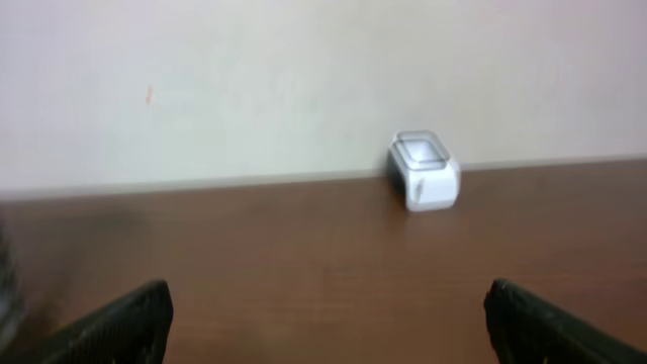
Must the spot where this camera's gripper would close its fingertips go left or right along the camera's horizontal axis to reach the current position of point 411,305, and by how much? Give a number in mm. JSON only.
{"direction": "right", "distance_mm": 92}

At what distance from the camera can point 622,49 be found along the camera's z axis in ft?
2.06

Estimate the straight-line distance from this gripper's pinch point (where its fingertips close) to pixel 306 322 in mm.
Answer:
258

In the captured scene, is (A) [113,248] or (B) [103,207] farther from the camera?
(B) [103,207]

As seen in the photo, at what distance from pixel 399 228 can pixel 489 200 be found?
0.19 m

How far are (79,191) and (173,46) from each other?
0.32 metres

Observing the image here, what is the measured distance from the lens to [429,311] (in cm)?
34.1

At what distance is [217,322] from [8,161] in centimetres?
50.7

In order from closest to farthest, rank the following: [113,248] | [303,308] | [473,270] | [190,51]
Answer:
[303,308], [473,270], [113,248], [190,51]

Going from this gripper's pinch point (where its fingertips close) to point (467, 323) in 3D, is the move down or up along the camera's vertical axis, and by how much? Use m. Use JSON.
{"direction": "down", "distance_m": 0.107}

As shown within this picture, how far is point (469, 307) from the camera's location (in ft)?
1.13

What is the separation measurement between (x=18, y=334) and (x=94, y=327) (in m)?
0.37

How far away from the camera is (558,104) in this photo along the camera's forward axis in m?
0.66

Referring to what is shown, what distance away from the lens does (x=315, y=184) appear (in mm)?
618

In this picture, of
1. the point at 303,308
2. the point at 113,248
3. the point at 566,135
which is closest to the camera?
the point at 303,308

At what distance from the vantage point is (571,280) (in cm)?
38.2

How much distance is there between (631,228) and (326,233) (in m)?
0.45

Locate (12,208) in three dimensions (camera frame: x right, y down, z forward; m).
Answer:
(-0.521, 0.043, 0.540)

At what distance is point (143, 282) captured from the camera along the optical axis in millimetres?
381

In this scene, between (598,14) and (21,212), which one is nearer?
(21,212)

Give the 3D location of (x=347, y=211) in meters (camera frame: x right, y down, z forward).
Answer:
(0.033, 0.047, 0.528)

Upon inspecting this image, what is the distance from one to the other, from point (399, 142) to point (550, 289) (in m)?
0.30

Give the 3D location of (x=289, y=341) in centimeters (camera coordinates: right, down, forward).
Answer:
(-3.5, 15.0, 31.0)

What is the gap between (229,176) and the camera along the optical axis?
609mm

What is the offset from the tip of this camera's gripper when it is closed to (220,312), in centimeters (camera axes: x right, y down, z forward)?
(-10.9, 10.2, 24.5)

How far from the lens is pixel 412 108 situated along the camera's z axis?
60.9 cm
